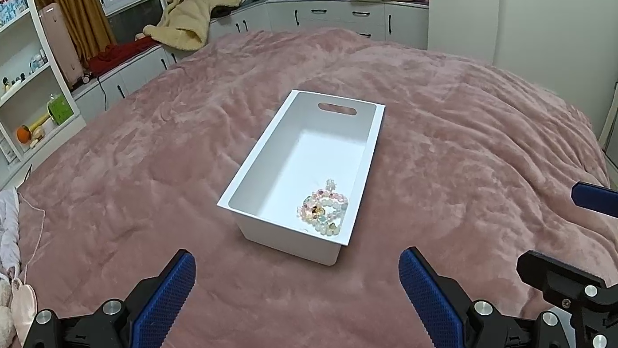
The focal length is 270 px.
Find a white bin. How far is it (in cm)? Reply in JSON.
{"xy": [292, 177], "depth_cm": 51.1}
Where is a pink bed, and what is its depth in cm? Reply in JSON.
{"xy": [158, 160], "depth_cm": 57.4}
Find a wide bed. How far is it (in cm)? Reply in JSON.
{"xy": [247, 315], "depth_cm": 34.7}
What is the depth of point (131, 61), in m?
1.356
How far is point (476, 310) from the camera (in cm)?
6.6
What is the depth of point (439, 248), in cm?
35.9
